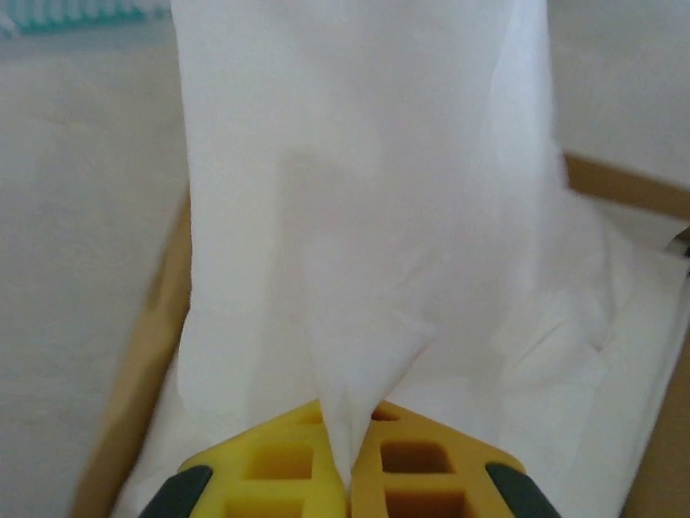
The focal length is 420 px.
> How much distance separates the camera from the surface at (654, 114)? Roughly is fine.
21 cm
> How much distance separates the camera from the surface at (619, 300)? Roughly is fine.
17 cm
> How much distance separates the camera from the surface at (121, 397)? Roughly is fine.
17 cm
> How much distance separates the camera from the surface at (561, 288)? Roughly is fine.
17 cm
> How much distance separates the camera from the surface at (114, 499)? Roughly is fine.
18 cm
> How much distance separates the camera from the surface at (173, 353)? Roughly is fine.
19 cm
